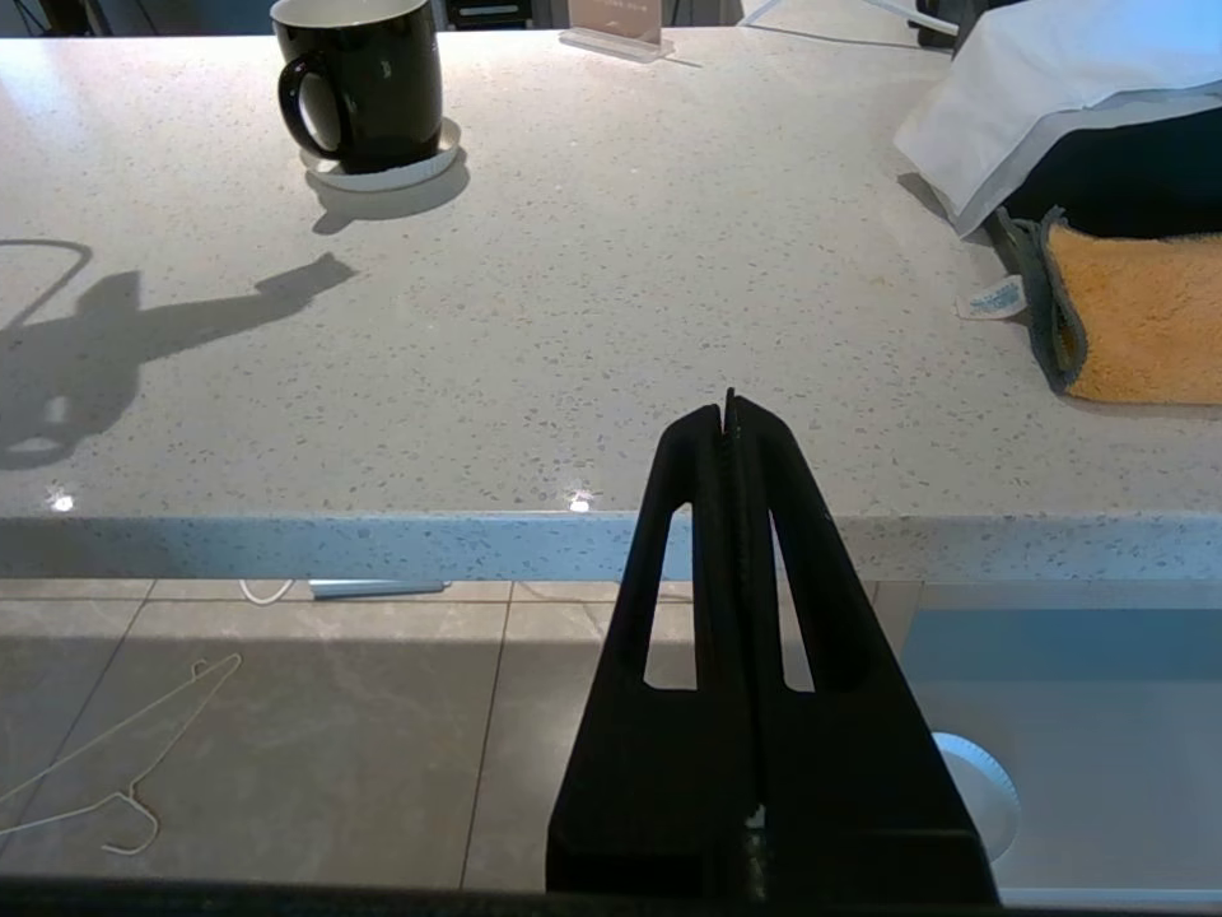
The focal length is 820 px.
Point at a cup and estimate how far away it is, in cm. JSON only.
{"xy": [363, 103], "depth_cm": 45.2}
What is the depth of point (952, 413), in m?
0.32
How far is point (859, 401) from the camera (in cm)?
32.4
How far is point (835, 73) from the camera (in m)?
0.57
